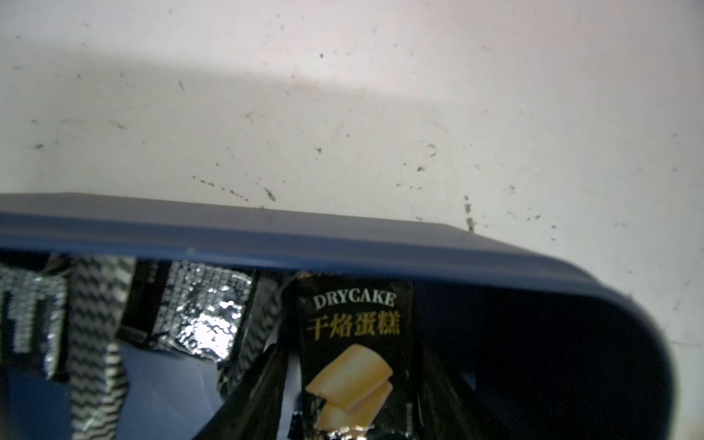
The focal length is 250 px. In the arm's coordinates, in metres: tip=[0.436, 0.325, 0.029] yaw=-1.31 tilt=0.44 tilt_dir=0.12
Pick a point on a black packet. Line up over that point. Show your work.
Black packet: pixel (355, 327)
Going straight down, the gripper lands at: (349, 357)
Error right in the image ≈ 0.001 m
Error up in the image ≈ 0.018 m
Image right, in the arm's axes = (cos(yaw), sin(yaw)) = (cos(-1.31), sin(-1.31)) = (0.258, -0.966)
Image up, in the arm's axes = (-sin(yaw), cos(yaw)) = (0.966, 0.258)
Move = error right × image right + error up × image up = 0.001 × (0.258, -0.966) + 0.018 × (0.966, 0.258) = (0.018, 0.004) m
Target = tip + move = (0.436, 0.325) + (0.018, 0.004) = (0.454, 0.329) m
Length of the move = √(0.018² + 0.004²) = 0.018 m
Lined up before moving (within 0.02 m)? 0.018 < 0.02, so yes
